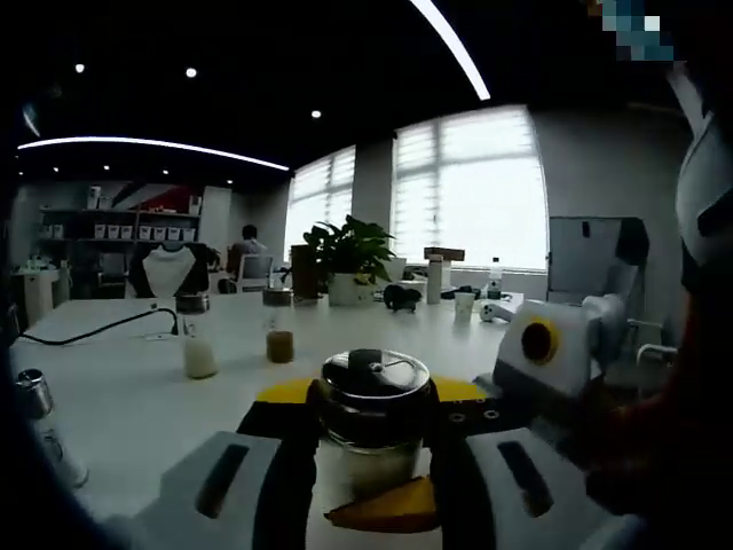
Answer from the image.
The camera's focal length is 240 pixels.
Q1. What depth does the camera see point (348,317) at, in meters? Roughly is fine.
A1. Depth: 0.75 meters.

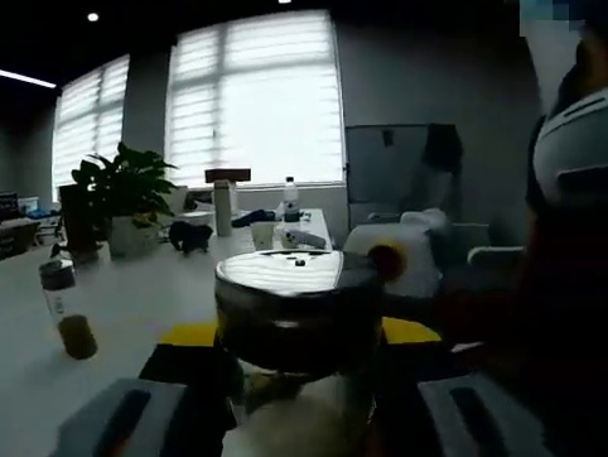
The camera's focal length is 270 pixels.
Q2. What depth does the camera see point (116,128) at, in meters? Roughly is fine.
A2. Depth: 2.30 meters.

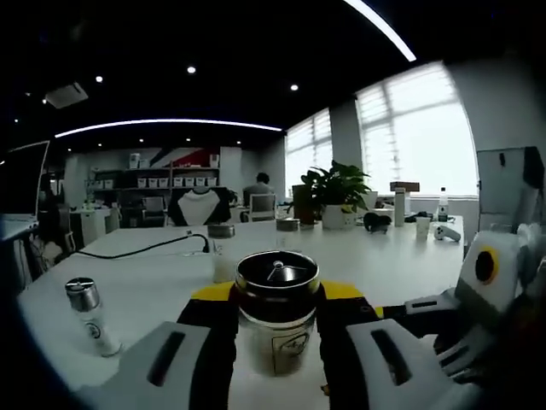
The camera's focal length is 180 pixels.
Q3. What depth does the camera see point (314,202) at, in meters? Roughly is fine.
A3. Depth: 0.96 meters.

